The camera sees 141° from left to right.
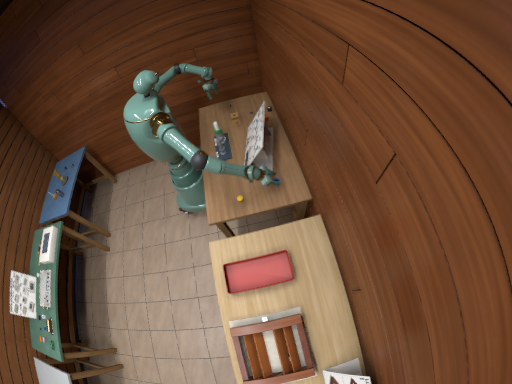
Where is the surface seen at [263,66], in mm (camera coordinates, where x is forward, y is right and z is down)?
(1629, 67, -1120)

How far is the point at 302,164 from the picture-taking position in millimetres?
1326

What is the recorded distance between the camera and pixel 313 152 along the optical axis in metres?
1.032

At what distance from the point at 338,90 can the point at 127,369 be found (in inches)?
112.12

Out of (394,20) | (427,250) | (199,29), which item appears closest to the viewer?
(394,20)

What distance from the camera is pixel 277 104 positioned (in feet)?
5.129

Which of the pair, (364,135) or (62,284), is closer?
(364,135)

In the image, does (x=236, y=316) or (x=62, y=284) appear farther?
(x=62, y=284)

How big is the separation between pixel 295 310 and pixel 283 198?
64.8 centimetres

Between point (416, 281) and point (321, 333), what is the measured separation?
656mm

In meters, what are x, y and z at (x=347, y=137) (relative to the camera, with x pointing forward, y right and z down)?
(0.626, 0.301, -0.179)

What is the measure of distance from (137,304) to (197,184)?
144.0 cm

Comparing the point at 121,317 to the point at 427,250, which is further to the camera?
the point at 121,317

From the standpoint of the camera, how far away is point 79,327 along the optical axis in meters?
1.546

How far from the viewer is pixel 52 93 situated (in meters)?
1.239

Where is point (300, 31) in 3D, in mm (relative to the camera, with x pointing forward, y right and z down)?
(663, 182, -656)

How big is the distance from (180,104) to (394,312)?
7.689ft

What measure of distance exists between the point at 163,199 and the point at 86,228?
136.5cm

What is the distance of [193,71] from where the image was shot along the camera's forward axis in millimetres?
1267

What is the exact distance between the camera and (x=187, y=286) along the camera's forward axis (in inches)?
69.64

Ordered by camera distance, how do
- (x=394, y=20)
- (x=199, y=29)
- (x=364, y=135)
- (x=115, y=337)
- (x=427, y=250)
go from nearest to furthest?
1. (x=394, y=20)
2. (x=427, y=250)
3. (x=364, y=135)
4. (x=199, y=29)
5. (x=115, y=337)

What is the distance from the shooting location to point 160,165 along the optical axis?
8.285 feet

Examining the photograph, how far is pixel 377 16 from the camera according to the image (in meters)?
0.272
